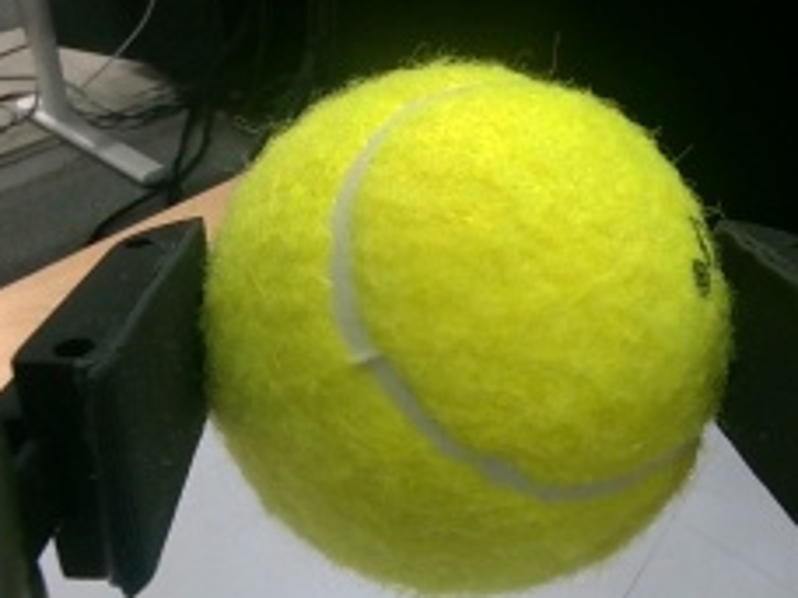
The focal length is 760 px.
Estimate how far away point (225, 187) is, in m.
0.59
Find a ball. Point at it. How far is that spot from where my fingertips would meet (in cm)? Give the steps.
Where the fingertips would meet: at (442, 306), depth ≈ 10.8 cm
Ball: at (463, 323), depth ≈ 6.6 cm
Ahead = object depth - fingertip depth = 6.6 - 10.8 = -4.2 cm
Right of the fingertips ≈ 0.0 cm
Down from the fingertips ≈ 0.3 cm
Total distance = sqrt(ahead^2 + right^2 + down^2) = sqrt((-4.2)^2 + 0.0^2 + 0.3^2) = 4.2 cm
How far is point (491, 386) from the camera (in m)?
0.07
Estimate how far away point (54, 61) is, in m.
1.80
